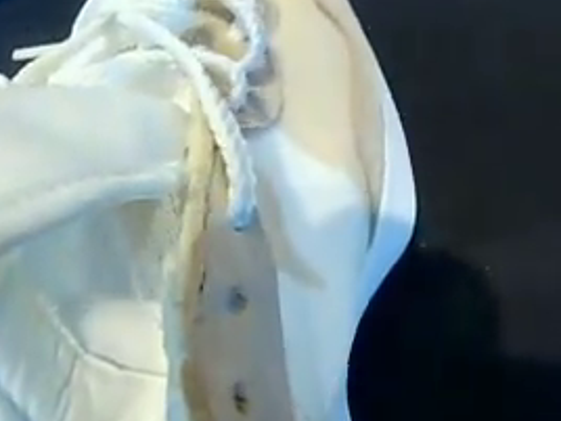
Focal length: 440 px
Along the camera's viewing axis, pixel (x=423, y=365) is eighteen centimetres out.
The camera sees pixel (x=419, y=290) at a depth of nineteen centimetres.
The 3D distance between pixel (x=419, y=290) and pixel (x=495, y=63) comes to thirteen centimetres.
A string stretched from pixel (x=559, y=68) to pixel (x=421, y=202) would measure twelve centimetres.
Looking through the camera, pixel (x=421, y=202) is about twenty centimetres away.
